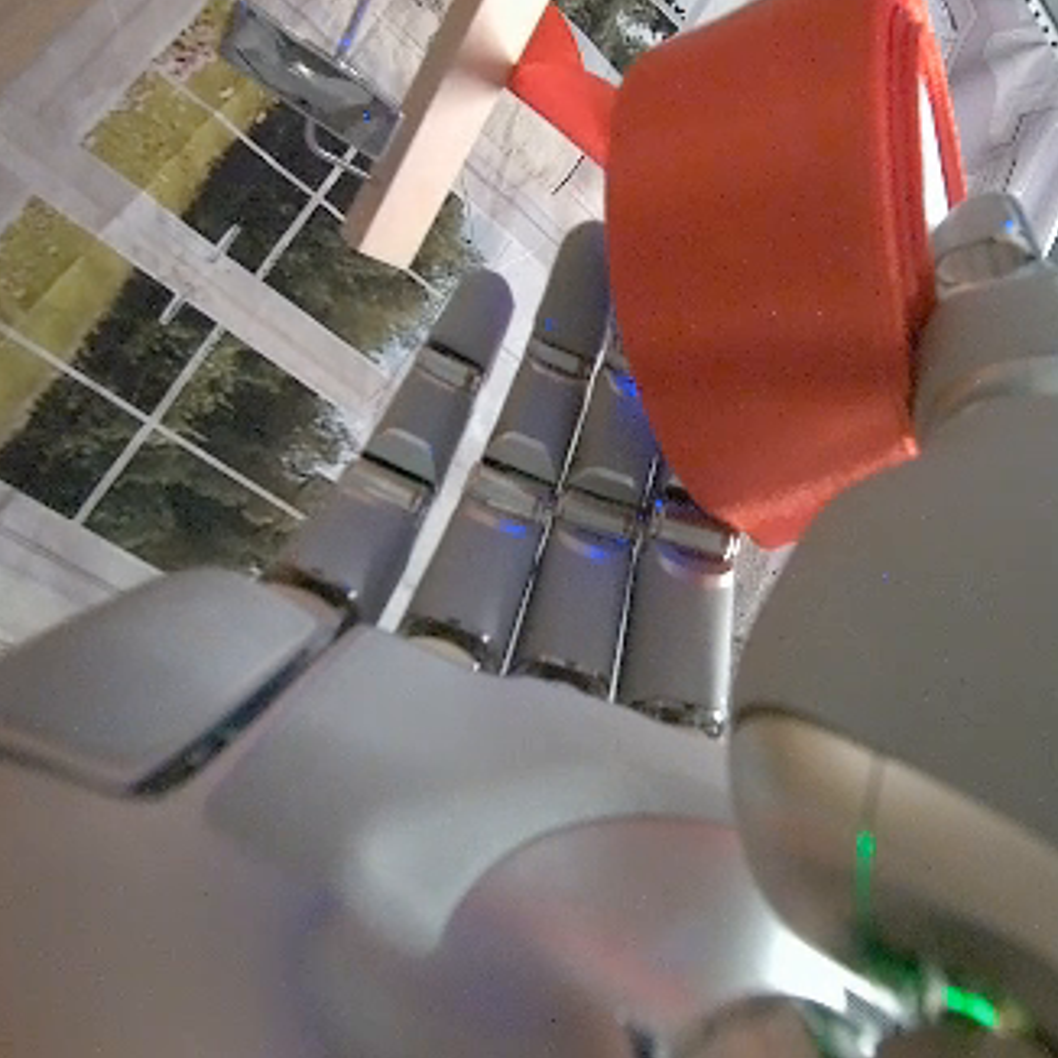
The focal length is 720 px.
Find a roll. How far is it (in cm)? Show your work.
Location: (780, 258)
Edge pixels: (613, 278), (933, 227)
Apparent span = sqrt((933 - 613)^2 + (278 - 227)^2) = 324 px
Actual span ≈ 4.3 cm
Depth = focal length * actual span / apparent span = 720 * 4.3 / 324 = 9.6 cm
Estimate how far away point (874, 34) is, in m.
0.088
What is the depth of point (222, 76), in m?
0.520
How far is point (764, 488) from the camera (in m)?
0.112
